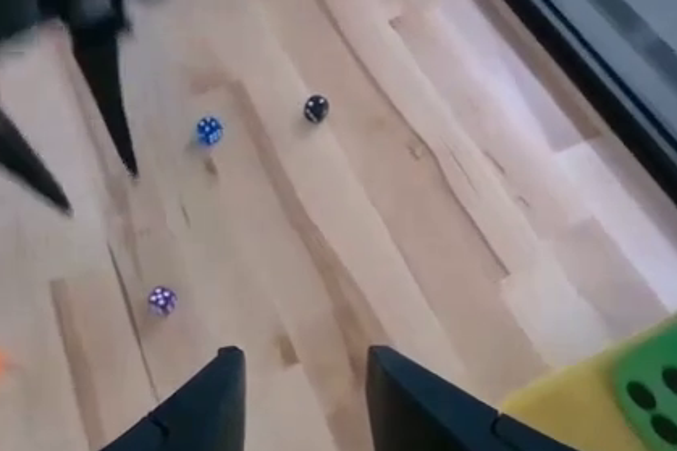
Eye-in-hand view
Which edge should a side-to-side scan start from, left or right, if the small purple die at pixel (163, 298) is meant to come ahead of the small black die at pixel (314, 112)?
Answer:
left
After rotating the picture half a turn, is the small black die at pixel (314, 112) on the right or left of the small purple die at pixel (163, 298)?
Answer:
left
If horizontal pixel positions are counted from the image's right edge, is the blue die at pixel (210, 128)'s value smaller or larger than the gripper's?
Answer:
larger
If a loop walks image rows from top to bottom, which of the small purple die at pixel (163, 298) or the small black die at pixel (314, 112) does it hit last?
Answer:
the small purple die
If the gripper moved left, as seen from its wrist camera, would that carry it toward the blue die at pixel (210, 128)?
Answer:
yes
